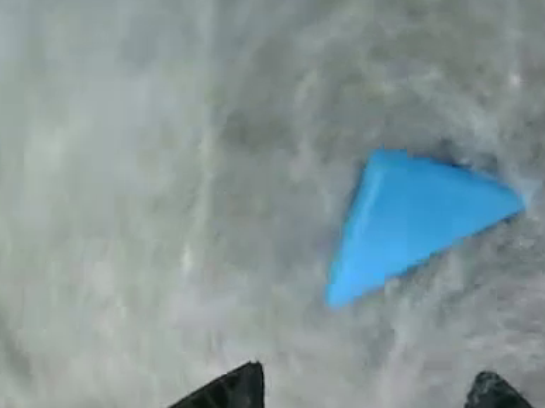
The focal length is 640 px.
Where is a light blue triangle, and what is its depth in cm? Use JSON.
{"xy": [414, 221], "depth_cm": 12.9}
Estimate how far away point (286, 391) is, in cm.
15.9
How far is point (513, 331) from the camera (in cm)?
14.6
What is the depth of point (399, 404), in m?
0.156
